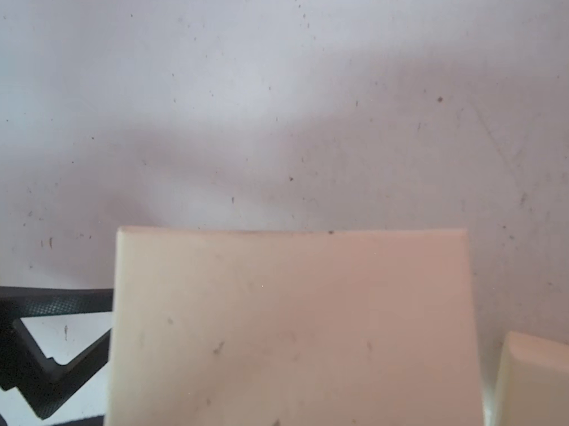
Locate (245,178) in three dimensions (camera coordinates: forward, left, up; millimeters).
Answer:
(196, 19, 16)

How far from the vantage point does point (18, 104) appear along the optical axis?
1.036 ft

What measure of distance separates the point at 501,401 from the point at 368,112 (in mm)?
113

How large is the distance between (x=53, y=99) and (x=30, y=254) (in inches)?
4.43

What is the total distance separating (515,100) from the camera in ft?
0.45

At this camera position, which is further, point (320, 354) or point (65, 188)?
point (65, 188)

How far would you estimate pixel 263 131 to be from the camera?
191 millimetres

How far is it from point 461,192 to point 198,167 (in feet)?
0.44

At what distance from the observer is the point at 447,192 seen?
147 millimetres

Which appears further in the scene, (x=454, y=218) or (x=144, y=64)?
(x=144, y=64)

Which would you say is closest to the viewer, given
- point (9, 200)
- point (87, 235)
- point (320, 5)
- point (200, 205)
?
point (320, 5)

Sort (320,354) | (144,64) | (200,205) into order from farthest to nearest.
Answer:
1. (144,64)
2. (200,205)
3. (320,354)

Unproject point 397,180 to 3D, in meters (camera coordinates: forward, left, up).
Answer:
(0.157, -0.047, 0.012)

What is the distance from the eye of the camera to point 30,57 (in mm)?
306

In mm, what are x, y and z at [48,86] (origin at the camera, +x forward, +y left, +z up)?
(292, 170, 84)

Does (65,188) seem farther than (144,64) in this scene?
Yes

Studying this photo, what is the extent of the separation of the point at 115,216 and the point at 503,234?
0.22m

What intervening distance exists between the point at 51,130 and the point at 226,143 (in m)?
0.16

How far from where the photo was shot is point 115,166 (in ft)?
0.81

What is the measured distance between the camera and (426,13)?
0.15 meters

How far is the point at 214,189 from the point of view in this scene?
0.675 feet

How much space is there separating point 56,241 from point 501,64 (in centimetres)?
29.3

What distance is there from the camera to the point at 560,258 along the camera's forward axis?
0.13m
